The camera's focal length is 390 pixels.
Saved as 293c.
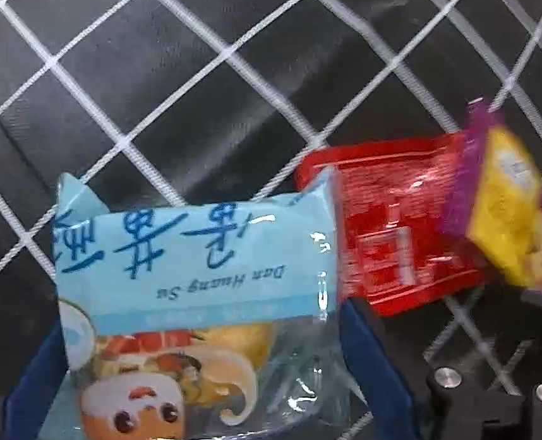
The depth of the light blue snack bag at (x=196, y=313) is 8.6 cm.
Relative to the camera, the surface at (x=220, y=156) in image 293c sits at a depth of 12.9 cm.
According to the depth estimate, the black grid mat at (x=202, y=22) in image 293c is 12.9 cm from the camera.
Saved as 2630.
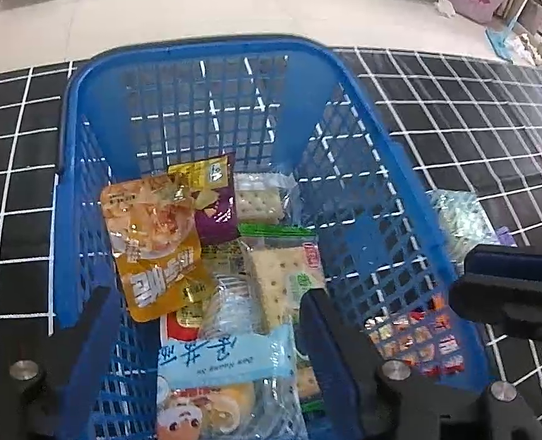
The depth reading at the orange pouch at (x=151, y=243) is 23.2 cm.
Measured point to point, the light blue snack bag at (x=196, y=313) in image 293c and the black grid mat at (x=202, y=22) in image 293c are 10.4 cm apart.
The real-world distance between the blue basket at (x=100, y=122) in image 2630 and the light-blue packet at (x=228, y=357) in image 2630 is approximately 15.9 cm.
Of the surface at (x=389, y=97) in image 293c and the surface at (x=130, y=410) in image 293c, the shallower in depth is the surface at (x=130, y=410) in image 293c.
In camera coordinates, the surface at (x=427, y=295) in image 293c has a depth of 13.5 cm.
